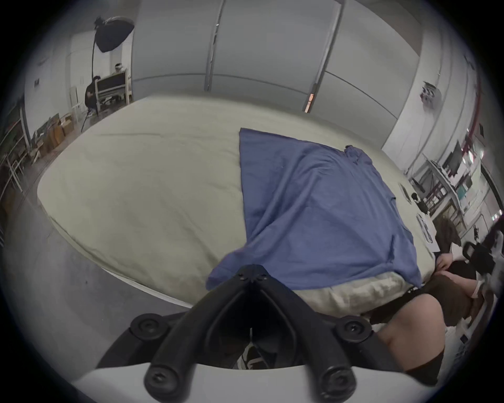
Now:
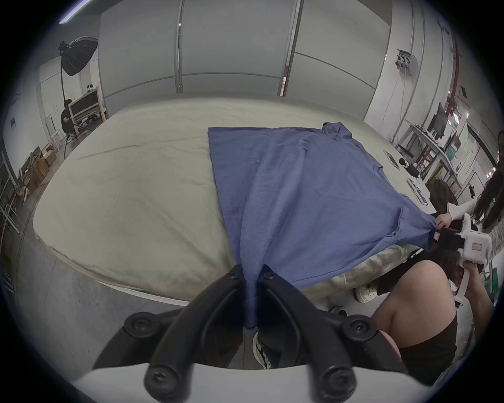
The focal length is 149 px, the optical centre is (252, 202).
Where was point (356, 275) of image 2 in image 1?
[358, 301]
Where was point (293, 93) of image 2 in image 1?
[318, 111]
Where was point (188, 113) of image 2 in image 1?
[216, 113]
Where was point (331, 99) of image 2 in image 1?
[353, 122]
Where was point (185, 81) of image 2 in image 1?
[214, 81]
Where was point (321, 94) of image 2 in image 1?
[344, 116]
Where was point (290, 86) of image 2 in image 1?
[316, 104]
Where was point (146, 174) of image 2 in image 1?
[166, 166]
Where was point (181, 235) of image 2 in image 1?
[196, 237]
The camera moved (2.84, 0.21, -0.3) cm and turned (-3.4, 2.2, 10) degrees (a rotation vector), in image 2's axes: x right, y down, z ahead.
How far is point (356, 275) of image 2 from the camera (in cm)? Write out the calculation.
In image 1: (358, 301)
Lens distortion: too large to triangulate
Depth ≈ 22.7 cm
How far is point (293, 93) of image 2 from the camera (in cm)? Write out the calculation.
In image 1: (318, 111)
Lens distortion: too large to triangulate
Depth ≈ 121.2 cm
